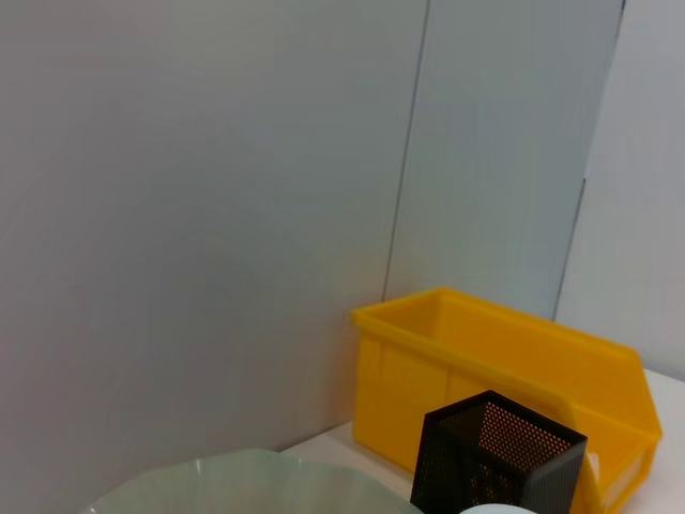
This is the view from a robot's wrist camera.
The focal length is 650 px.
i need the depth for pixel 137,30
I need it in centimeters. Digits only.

34

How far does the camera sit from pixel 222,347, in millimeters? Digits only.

452

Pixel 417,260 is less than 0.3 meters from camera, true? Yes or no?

no

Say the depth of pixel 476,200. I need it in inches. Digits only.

26

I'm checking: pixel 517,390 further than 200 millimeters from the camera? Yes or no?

yes

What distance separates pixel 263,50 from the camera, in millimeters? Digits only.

410

